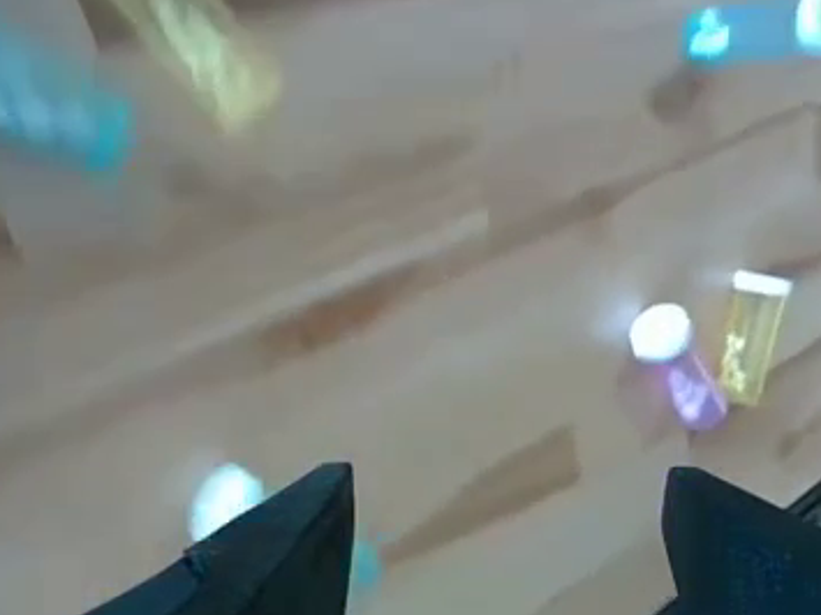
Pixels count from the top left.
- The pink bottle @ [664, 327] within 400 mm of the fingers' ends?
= yes
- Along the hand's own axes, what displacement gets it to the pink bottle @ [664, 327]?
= 82 mm right, then 39 mm down, then 222 mm forward
